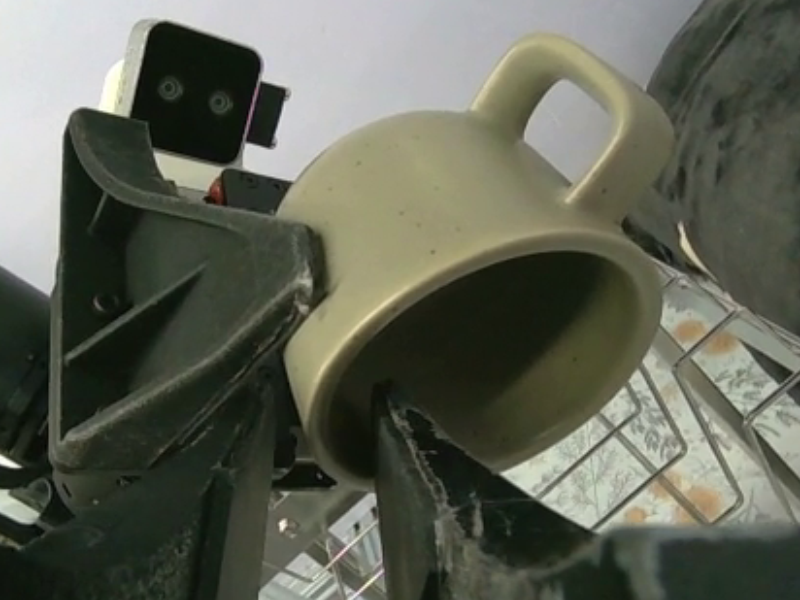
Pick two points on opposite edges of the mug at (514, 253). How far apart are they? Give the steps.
Physical span ≈ 6.7 cm
Opposite edges: (290, 378), (656, 176)
Span in pixels = sqrt((656 - 290)^2 + (378 - 176)^2) = 418 px
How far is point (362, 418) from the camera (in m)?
0.151
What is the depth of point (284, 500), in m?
0.361
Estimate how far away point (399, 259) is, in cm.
11.4
